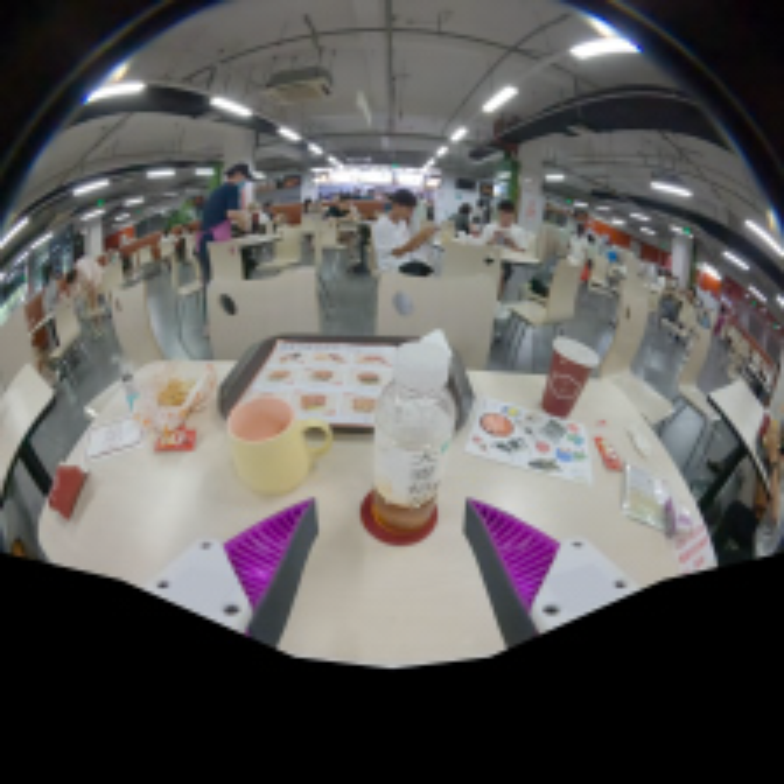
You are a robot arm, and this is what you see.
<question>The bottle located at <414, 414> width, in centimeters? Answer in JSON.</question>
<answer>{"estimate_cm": 5.8}</answer>
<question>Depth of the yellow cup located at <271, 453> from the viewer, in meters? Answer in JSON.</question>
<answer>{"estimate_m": 0.309}</answer>
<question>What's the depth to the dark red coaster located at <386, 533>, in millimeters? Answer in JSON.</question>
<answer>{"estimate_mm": 313}</answer>
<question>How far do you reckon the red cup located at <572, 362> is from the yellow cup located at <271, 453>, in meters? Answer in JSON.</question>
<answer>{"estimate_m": 0.454}</answer>
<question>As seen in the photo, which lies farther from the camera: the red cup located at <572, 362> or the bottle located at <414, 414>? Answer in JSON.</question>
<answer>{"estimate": "red cup"}</answer>
